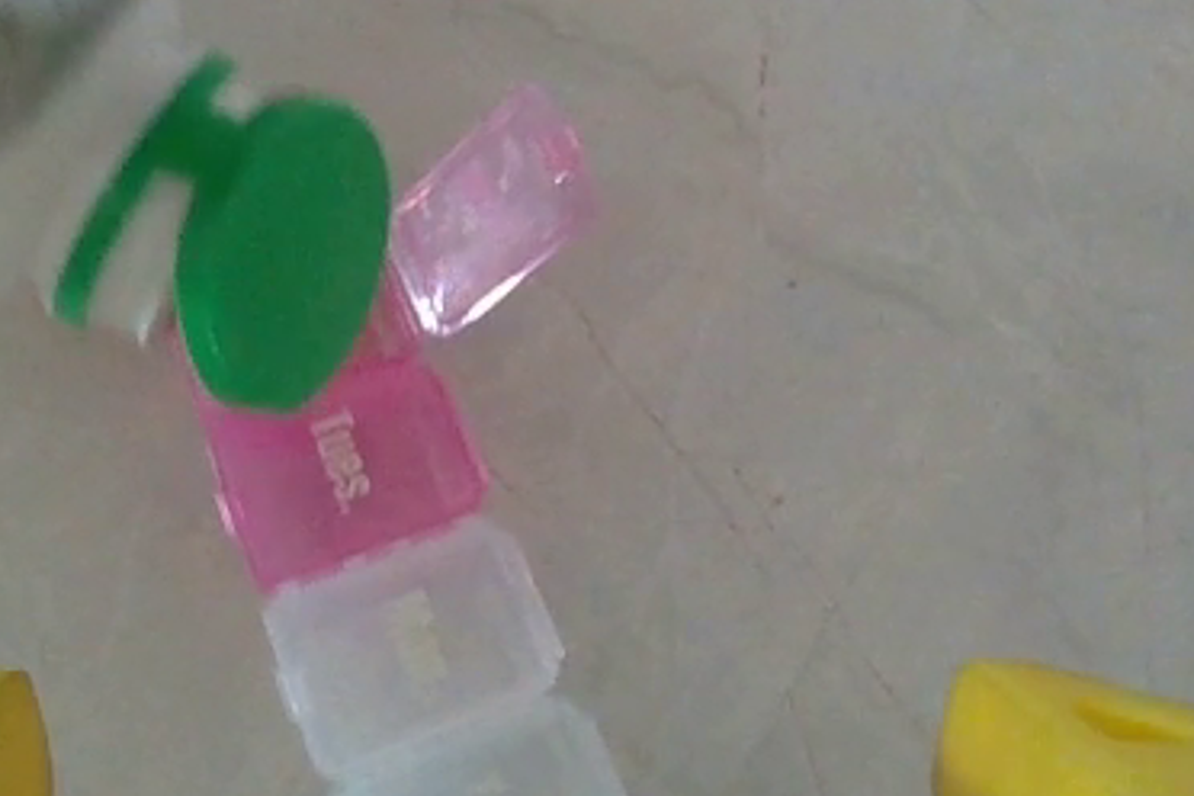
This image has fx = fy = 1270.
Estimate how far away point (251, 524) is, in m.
0.194
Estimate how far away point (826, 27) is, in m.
0.284
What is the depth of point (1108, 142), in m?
0.274
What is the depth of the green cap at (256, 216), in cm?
14.7
